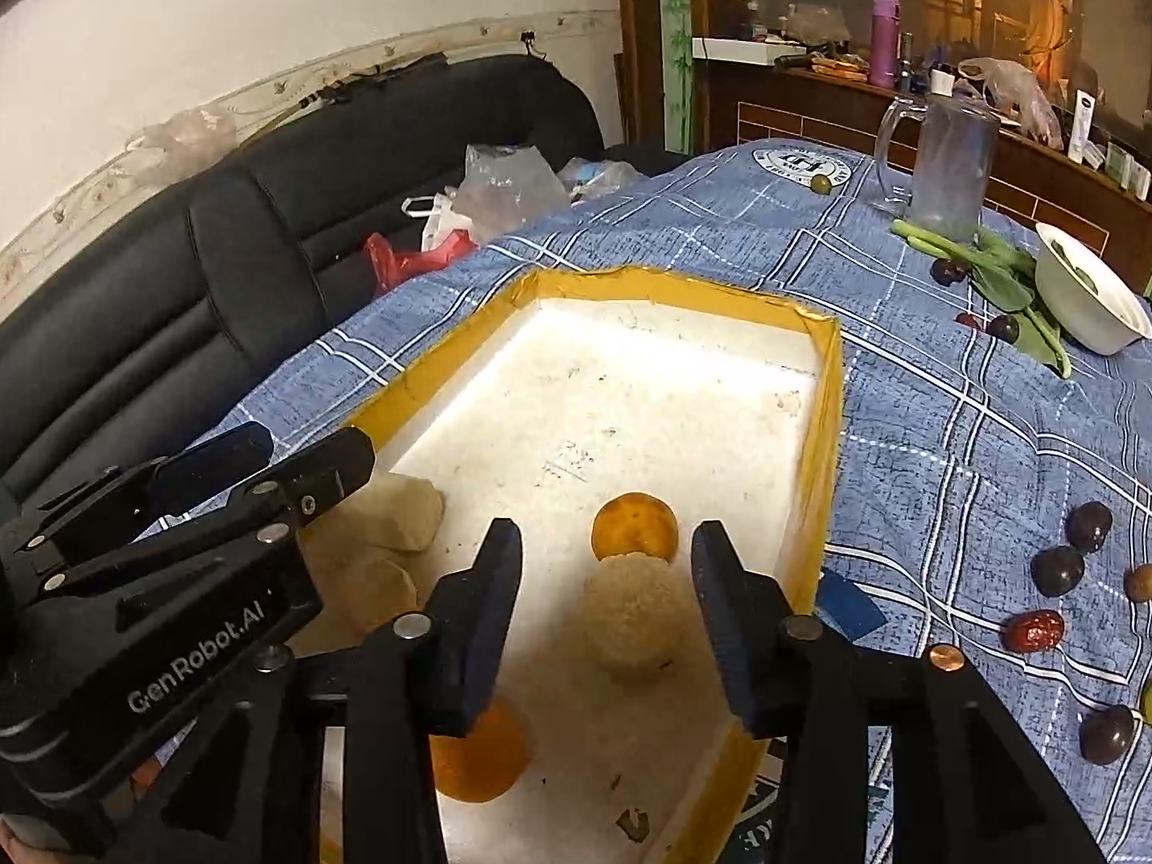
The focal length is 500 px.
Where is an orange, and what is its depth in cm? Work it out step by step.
Position in the image: (635, 521)
Edge pixels: (592, 526), (677, 527)
Size in pixels = √((677 - 592)² + (527 - 526)²) = 85 px
Physical size ≈ 3.1 cm
Depth = focal length · physical size / size in pixels = 500 · 3.1 / 85 = 18.2 cm
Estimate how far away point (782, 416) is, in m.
0.24
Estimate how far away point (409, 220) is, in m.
0.90
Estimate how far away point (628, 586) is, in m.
0.15
